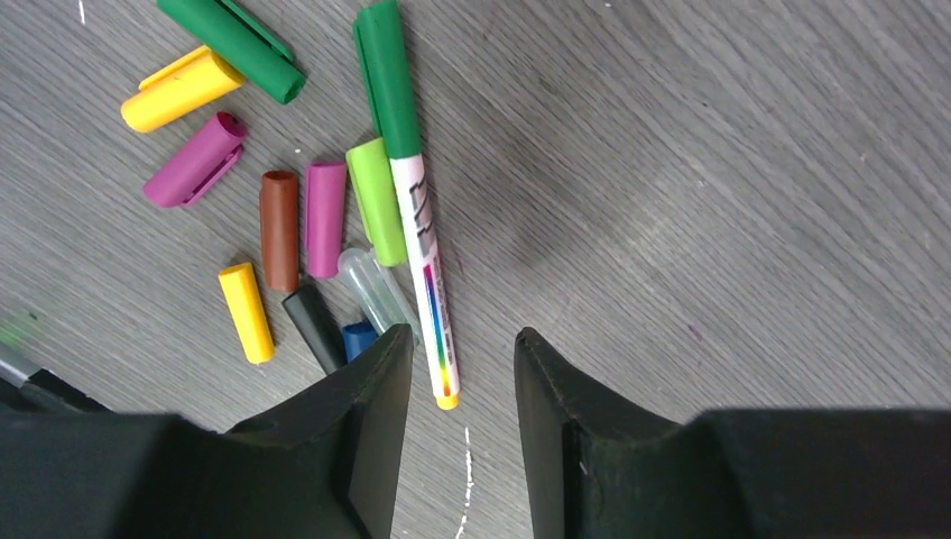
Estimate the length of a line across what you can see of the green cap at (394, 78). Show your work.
Physical size ≈ 1.3 cm
Edges: (366, 84), (410, 76)
Apparent size = √((410 - 366)² + (84 - 76)²) = 45 px
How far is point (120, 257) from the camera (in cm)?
19.1
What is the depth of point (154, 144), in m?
0.165
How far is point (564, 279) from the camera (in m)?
0.167
